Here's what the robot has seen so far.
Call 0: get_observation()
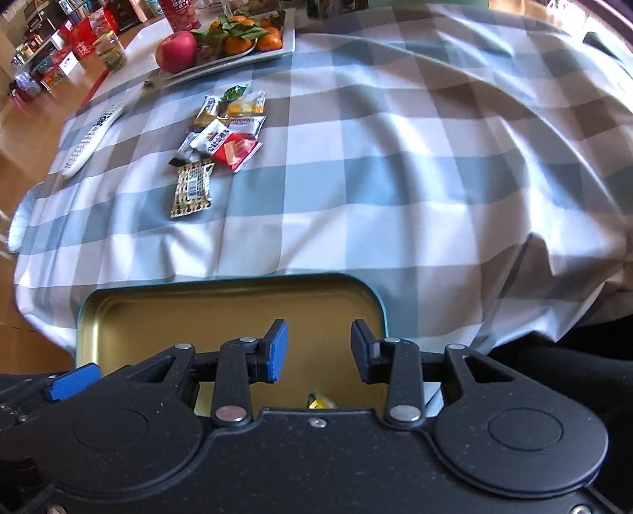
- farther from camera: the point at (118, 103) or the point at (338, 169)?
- The point at (118, 103).
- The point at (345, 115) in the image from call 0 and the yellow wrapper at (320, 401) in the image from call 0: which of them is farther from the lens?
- The point at (345, 115) in the image from call 0.
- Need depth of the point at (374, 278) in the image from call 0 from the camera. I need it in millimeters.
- About 262 millimetres.
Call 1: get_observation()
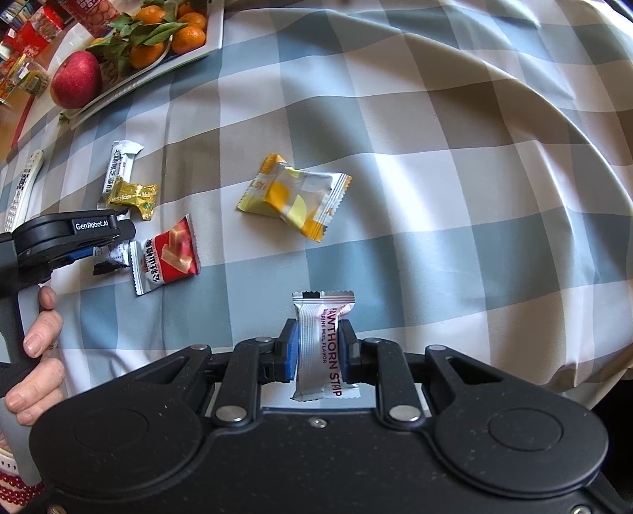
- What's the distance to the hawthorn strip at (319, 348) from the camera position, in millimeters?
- About 134 millimetres.
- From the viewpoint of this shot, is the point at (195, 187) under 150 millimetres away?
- No.
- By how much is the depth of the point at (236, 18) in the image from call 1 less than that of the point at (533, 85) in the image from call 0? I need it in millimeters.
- 47 millimetres.
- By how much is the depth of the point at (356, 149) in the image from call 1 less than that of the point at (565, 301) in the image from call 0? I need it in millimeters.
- 33 millimetres.
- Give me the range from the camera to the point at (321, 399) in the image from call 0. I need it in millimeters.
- About 210 millimetres.
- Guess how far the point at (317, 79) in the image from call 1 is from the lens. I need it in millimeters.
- About 235 millimetres.
